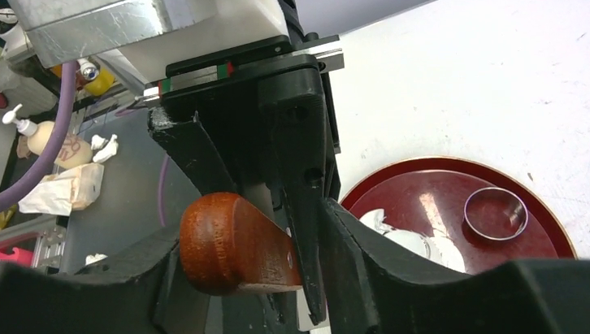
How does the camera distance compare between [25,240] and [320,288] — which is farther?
[25,240]

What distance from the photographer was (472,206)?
0.501 meters

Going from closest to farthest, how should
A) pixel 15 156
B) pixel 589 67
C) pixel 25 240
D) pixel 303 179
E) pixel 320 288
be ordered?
1. pixel 303 179
2. pixel 320 288
3. pixel 589 67
4. pixel 25 240
5. pixel 15 156

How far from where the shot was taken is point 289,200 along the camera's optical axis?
0.150 metres

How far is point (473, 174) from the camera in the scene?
20.47 inches

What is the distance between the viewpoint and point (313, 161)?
141 mm

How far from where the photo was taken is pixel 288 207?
15.2 cm

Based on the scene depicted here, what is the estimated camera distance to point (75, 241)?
71.1cm

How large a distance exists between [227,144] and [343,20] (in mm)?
708

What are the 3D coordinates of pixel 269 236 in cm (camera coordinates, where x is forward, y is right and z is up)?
(12.2, -0.9, -2.4)

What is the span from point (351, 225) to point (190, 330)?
0.178 feet

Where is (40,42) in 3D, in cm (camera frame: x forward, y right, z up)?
(8.1, -6.2, 3.0)

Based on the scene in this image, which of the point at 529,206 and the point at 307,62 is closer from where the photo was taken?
the point at 307,62

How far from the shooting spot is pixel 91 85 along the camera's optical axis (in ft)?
2.908

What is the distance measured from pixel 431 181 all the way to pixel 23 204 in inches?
31.57

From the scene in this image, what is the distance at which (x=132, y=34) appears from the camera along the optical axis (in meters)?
0.080

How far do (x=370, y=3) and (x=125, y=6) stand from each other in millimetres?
755

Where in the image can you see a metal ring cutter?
(496, 214)
